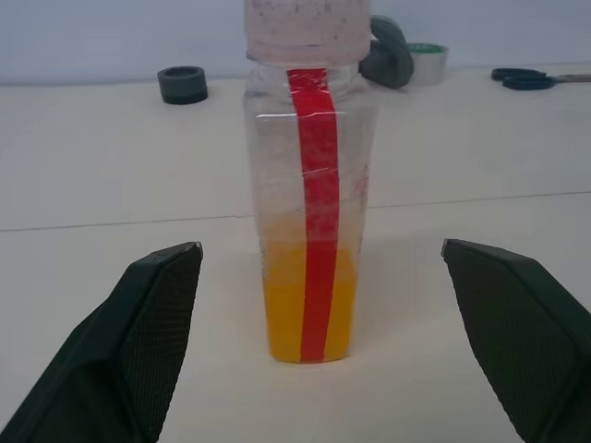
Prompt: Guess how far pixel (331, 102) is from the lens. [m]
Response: The camera is 0.108 m from pixel (331, 102).

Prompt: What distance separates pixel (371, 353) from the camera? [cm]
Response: Close to 17.7 cm.

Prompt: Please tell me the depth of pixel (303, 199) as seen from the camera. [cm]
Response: The camera is 12.3 cm from pixel (303, 199).

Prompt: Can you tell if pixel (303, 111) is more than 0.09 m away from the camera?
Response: yep

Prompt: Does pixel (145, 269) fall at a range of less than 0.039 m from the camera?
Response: nope

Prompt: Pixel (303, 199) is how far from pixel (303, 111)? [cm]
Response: Close to 3.0 cm.

